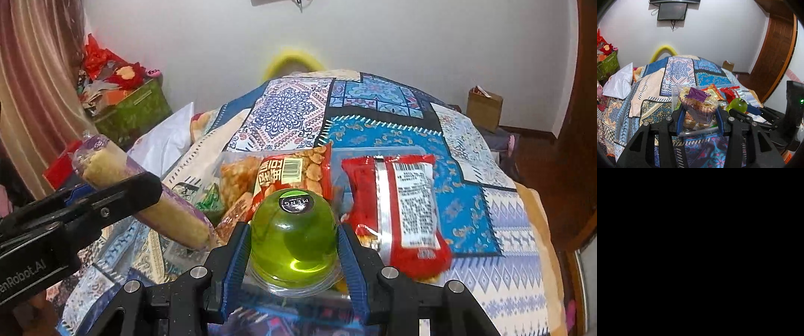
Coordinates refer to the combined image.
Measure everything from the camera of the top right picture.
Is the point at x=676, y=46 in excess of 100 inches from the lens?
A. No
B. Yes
A. No
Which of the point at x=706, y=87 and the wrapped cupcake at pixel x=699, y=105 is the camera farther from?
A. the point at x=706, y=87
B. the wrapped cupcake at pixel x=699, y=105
A. the point at x=706, y=87
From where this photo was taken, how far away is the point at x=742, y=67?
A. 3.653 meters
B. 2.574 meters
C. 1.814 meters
C. 1.814 meters
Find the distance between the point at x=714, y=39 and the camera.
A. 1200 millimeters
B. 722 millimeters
A. 1200 millimeters
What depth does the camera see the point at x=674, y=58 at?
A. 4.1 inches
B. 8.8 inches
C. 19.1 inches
C. 19.1 inches
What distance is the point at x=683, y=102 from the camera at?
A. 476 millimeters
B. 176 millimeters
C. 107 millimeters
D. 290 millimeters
C. 107 millimeters
